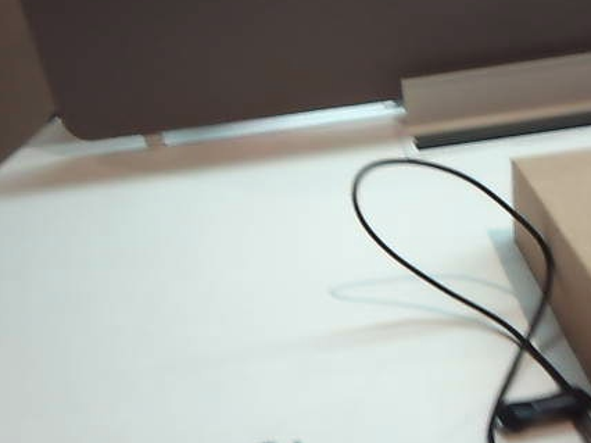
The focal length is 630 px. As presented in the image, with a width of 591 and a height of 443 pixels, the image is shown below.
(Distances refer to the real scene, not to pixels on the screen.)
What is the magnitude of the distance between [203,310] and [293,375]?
10.7cm

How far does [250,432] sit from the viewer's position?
1.115ft

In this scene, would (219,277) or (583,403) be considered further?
(219,277)

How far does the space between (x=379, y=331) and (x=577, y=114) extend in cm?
45.3

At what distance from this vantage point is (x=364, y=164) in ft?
2.167

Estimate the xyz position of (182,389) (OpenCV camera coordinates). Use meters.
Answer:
(-0.066, 0.099, 0.381)

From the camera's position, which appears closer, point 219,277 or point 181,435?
point 181,435

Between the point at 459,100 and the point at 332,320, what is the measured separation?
1.392 ft

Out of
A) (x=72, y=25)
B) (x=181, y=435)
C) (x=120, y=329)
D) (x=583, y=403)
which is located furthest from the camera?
(x=72, y=25)

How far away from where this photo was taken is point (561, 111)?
72.1cm

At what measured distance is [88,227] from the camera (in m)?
0.622

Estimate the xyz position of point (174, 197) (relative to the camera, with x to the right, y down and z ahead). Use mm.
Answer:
(-124, -24, 656)

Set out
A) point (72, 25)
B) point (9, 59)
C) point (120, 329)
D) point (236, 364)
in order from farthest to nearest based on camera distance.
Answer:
1. point (9, 59)
2. point (72, 25)
3. point (120, 329)
4. point (236, 364)

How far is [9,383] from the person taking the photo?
417mm

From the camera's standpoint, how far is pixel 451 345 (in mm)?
373

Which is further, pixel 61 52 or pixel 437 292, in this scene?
pixel 61 52

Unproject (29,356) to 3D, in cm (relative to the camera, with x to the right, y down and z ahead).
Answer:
(-17.7, 9.0, 44.1)

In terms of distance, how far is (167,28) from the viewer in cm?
74.8

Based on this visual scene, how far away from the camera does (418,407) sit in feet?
1.093

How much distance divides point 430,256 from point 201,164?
1.156ft

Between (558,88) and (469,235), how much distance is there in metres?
0.350

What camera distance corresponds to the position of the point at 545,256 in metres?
0.375

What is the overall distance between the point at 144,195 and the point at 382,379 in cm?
39.8
